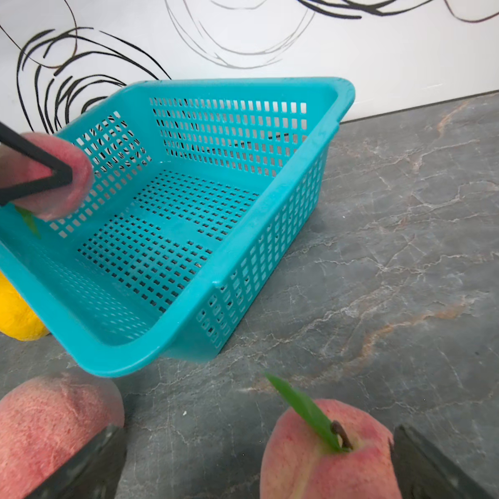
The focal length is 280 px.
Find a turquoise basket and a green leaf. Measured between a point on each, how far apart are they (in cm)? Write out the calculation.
Turquoise basket: pixel (141, 277), depth ≈ 30.5 cm
Green leaf: pixel (299, 401), depth ≈ 12.3 cm
Offset in the image plane ≈ 15.0 cm
Depth offset = 30.5 - 12.3 = 18.2 cm
Distance = √(offset in the image plane² + depth offset²) = √(15.0² + 18.2²) = 23.6 cm
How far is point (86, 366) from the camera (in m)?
0.13
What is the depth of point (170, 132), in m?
0.41
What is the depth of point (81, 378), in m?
0.19
